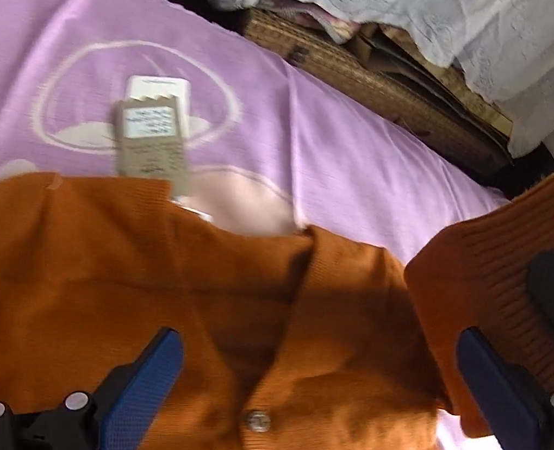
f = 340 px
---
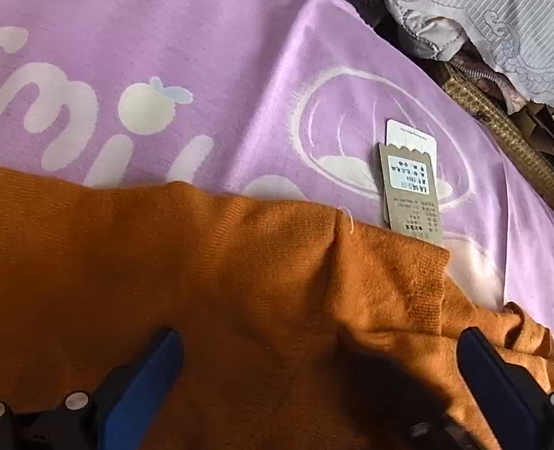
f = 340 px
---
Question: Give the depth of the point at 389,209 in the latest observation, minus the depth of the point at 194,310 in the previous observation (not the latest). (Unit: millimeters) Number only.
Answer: 33

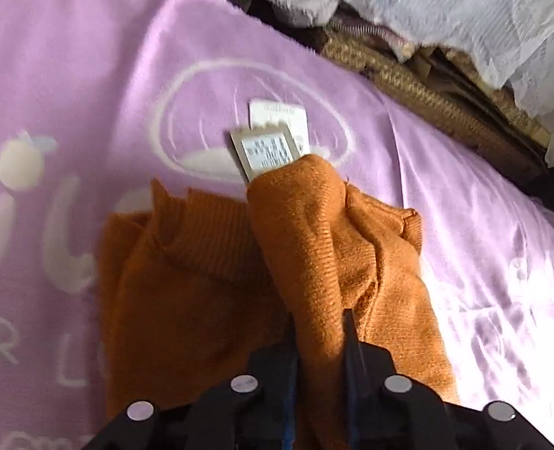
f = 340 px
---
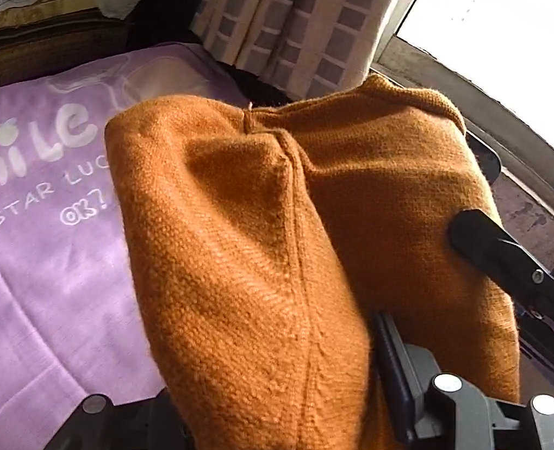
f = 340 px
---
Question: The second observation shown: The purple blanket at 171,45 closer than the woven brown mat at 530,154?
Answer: Yes.

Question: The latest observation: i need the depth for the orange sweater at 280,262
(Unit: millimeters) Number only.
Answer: 96

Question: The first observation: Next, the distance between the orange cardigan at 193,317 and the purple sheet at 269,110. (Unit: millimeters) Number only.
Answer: 186

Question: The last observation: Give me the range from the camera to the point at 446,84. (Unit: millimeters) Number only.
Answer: 568

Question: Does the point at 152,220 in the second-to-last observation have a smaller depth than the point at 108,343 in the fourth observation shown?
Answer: Yes.

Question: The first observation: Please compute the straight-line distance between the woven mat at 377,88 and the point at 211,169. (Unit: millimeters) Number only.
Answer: 383

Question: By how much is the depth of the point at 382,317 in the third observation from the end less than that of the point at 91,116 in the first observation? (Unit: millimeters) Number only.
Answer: 42

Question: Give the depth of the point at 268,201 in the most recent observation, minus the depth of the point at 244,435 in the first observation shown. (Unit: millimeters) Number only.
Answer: -38

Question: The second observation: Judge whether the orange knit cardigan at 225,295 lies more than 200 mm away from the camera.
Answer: No.

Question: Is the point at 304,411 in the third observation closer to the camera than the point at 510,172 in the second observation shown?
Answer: Yes.

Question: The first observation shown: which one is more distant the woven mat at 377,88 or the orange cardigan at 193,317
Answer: woven mat

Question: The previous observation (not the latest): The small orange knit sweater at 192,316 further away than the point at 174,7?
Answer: No.

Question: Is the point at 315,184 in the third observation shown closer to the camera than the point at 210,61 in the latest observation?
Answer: Yes.

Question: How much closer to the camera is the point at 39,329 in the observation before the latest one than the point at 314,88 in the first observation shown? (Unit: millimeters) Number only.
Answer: 205

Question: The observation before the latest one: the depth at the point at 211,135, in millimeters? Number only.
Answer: 227

